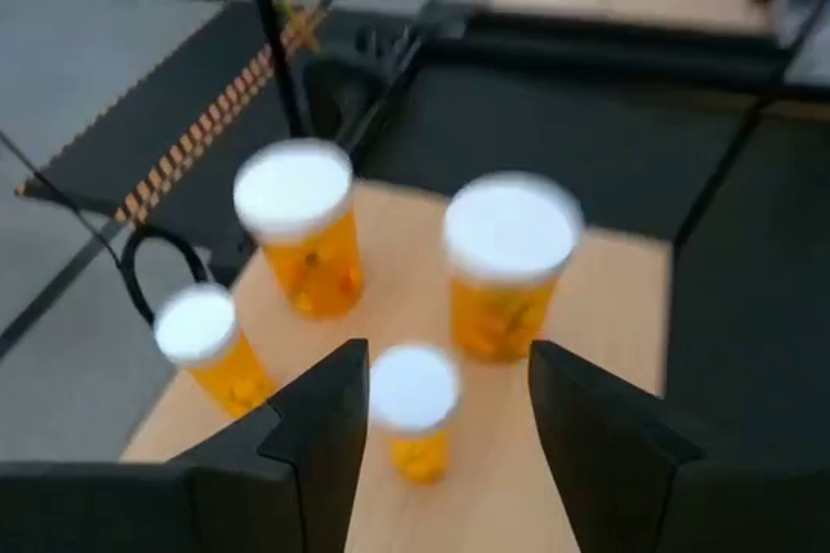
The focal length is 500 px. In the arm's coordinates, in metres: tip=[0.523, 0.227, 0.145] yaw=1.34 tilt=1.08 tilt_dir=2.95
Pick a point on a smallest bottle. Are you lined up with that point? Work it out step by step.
Smallest bottle: pixel (415, 407)
Where the gripper would land if lowered straight down: (449, 506)
Gap right in the image ≈ -0.008 m
Gap up in the image ≈ 0.008 m
Image right, in the arm's axes = (cos(yaw), sin(yaw)) = (cos(1.34), sin(1.34)) = (0.229, 0.973)
Image up, in the arm's axes = (-sin(yaw), cos(yaw)) = (-0.973, 0.229)
Move = gap right × image right + gap up × image up = -0.008 × (0.229, 0.973) + 0.008 × (-0.973, 0.229) = (-0.010, -0.006) m
Target = tip + move = (0.523, 0.227) + (-0.010, -0.006) = (0.513, 0.221) m
Distance to move = √((-0.010)² + (-0.006)²) = 0.012 m
Lined up (within 0.02 m)? 0.012 < 0.02, so yes
